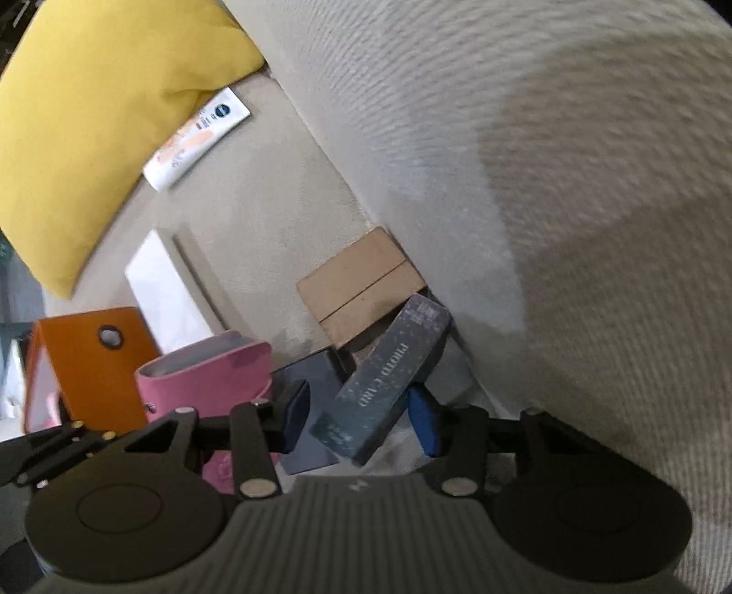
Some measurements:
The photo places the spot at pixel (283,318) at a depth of 0.271 m.
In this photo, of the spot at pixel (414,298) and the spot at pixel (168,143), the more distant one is the spot at pixel (168,143).
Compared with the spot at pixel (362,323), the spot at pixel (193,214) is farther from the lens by 0.106 m.
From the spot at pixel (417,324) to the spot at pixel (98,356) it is 0.264 m.
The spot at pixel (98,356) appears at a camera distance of 0.227 m.
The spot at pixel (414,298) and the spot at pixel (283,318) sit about 0.142 m from each other.
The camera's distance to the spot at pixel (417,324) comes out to 0.149 m.
